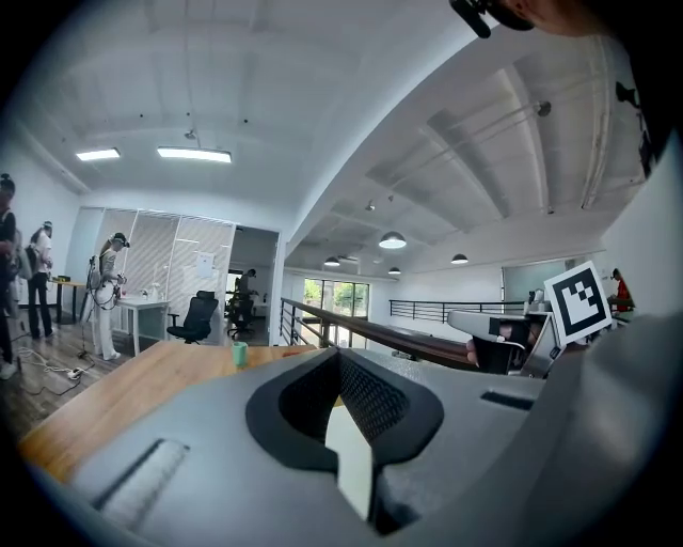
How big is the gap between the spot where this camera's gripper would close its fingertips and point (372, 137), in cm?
122.4

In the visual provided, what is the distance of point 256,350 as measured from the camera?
0.844 m

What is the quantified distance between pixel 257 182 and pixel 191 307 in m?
2.740

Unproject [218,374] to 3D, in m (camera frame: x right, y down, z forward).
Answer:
(-0.511, 0.441, 0.513)

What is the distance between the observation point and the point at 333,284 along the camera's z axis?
7.294 meters

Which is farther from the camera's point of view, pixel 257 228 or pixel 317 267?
pixel 317 267

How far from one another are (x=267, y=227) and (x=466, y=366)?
342.7cm

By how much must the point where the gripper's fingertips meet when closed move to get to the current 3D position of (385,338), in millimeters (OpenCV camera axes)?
(196, 244, 550)

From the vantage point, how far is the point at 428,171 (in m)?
2.762

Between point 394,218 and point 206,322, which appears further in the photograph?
point 394,218

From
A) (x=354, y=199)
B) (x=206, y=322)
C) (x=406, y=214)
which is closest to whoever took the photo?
(x=206, y=322)

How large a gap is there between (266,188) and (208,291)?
235.1 centimetres

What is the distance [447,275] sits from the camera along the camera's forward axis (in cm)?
560.4

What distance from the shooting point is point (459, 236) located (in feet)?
17.170

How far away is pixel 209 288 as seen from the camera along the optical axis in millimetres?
2407

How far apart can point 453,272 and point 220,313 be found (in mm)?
7181

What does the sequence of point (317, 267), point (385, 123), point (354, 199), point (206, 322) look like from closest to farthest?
1. point (385, 123)
2. point (206, 322)
3. point (354, 199)
4. point (317, 267)

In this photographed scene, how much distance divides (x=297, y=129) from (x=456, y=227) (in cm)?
543.9

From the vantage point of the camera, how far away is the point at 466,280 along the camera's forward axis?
4.964 meters

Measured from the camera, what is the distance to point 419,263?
6.609m

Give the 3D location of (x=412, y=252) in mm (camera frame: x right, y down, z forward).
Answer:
(3348, -810, 6957)

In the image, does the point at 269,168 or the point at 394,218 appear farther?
the point at 394,218

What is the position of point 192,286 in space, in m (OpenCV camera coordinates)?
(-2.585, 0.292, 2.249)

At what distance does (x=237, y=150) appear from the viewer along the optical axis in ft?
7.359

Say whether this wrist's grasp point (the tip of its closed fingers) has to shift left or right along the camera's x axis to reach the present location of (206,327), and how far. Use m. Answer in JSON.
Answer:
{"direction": "left", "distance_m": 1.983}

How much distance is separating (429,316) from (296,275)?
576.4 cm

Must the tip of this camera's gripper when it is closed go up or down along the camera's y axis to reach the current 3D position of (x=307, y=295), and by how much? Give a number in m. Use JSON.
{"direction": "down", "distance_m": 0.981}
